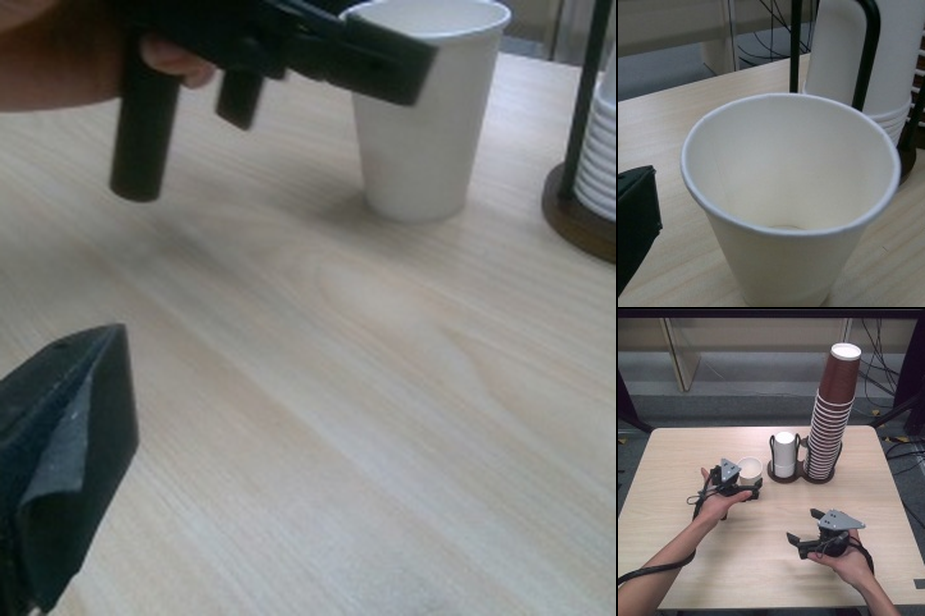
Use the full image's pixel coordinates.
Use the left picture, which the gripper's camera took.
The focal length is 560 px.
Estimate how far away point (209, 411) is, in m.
0.190
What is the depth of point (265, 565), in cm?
14.8
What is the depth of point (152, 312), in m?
0.234
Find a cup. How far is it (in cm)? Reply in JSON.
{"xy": [430, 116], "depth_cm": 24.1}
